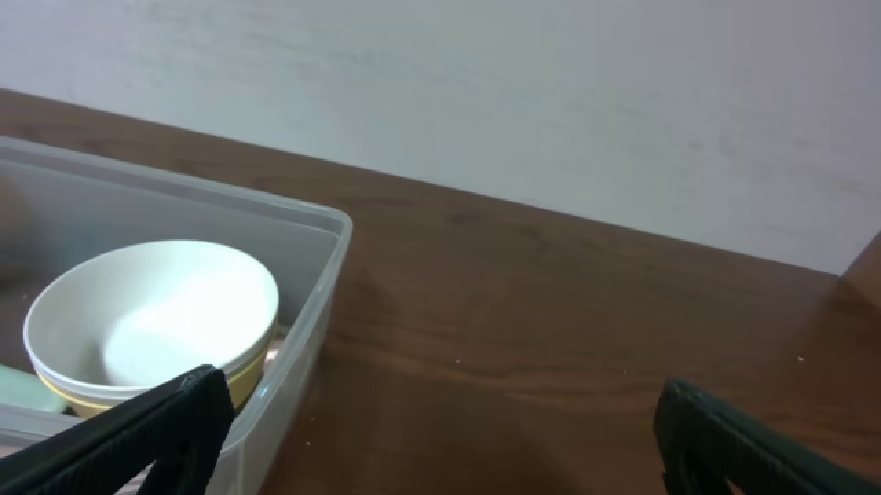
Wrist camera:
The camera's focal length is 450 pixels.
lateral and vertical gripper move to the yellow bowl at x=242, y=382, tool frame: left by 9.8 centimetres, down by 8.5 centimetres
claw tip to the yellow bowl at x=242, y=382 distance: 16.6 centimetres
